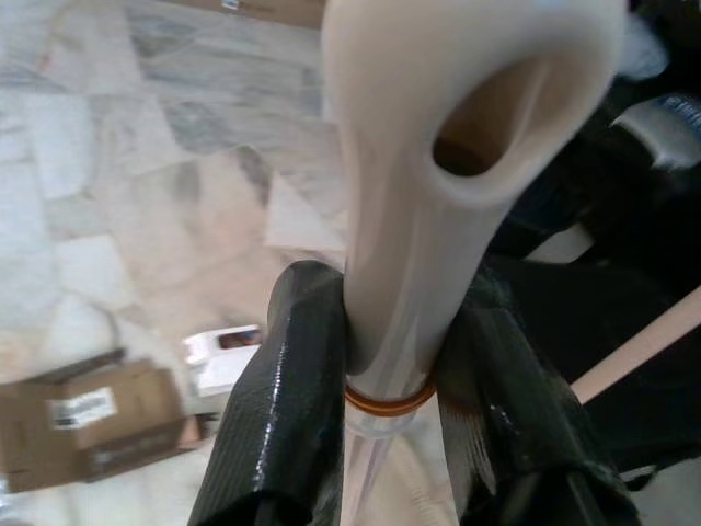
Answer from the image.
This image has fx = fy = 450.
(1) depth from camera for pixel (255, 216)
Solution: Around 105.4 cm.
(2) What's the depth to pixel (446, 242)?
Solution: Somewhere near 6.3 cm.
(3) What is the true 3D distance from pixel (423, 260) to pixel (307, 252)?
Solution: Estimated: 98.0 cm.
